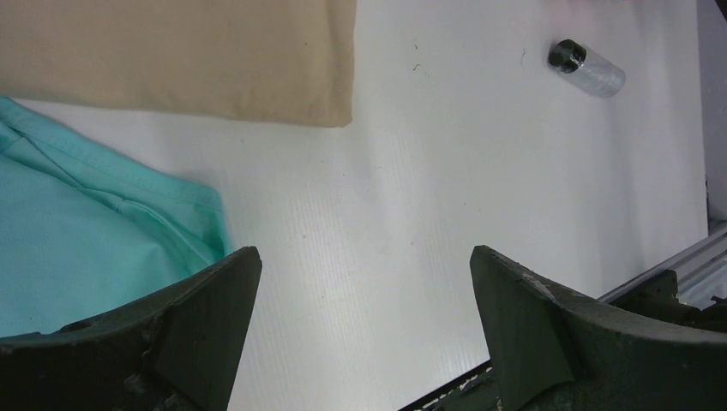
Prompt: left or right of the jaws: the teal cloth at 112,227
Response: Left

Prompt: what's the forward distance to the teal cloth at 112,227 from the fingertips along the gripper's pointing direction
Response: About 5.0 cm

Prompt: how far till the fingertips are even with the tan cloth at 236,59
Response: About 15.3 cm

